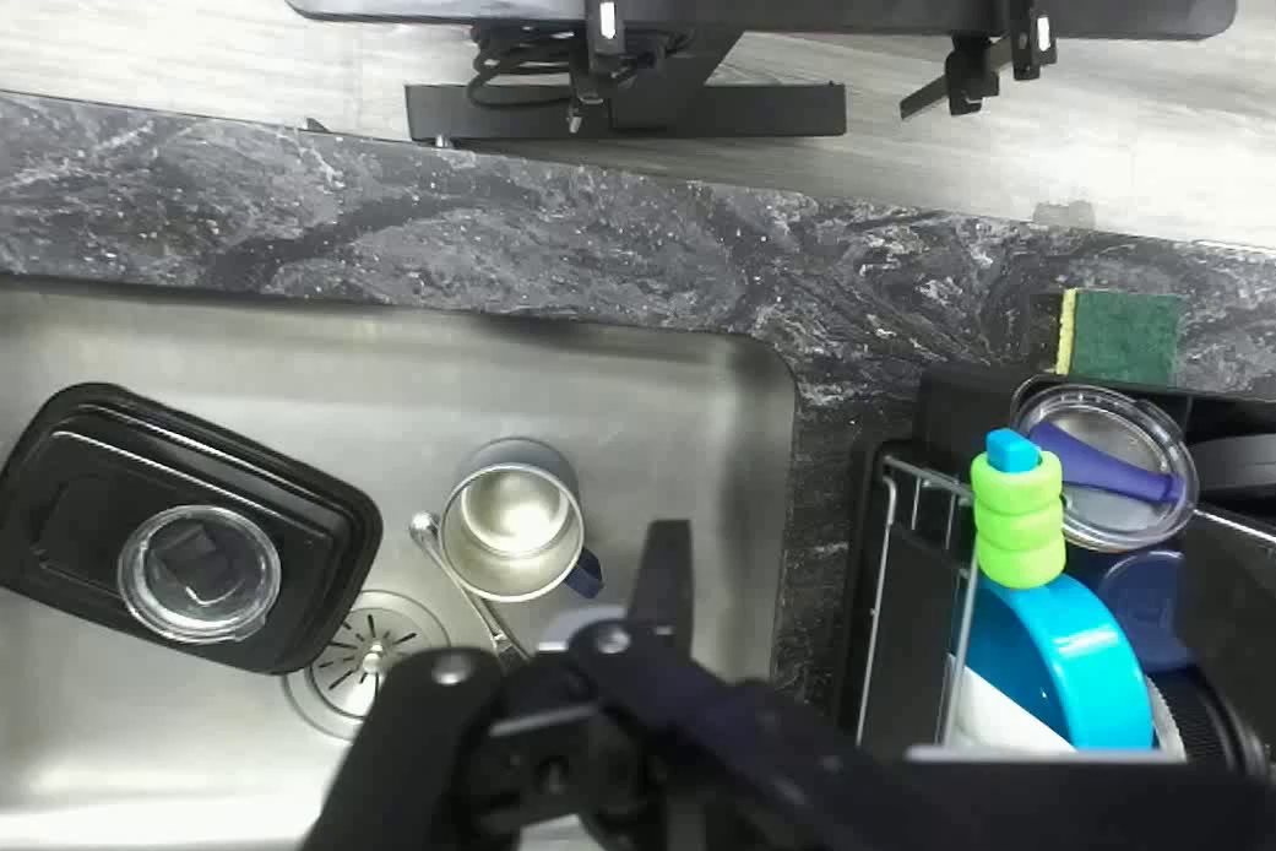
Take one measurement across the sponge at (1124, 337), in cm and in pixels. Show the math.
True size ≈ 8.2 cm
Opposite edges: (1060, 332), (1183, 342)
Size in pixels = √((1183 − 1060)² + (342 − 332)²) = 123 px
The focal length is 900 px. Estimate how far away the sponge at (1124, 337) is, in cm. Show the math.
Distance = focal length × true size / size in pixels = 900 × 8.2 / 123 = 60.0 cm
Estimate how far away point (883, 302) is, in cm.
54.2
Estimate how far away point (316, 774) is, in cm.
65.8
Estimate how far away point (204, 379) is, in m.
0.593
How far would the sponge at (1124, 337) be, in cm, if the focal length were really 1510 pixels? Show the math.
Distance = focal length × true size / size in pixels = 1510 × 8.2 / 123 = 100.7 cm
